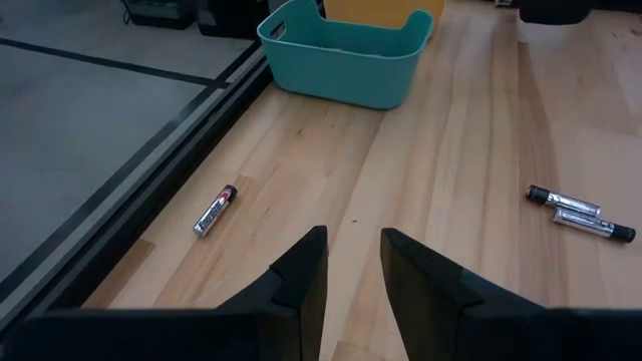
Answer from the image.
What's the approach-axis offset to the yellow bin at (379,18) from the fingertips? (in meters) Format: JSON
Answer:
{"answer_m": 0.324}
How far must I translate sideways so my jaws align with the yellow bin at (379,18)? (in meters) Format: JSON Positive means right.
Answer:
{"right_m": 0.054}
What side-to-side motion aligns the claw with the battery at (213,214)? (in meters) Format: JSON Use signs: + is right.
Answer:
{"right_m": -0.089}
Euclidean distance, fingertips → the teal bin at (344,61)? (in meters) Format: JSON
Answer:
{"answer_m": 0.206}
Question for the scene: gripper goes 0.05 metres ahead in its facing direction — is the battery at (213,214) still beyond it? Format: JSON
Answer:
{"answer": true}
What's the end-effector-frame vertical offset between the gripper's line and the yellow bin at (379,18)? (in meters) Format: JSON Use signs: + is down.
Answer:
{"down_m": -0.108}
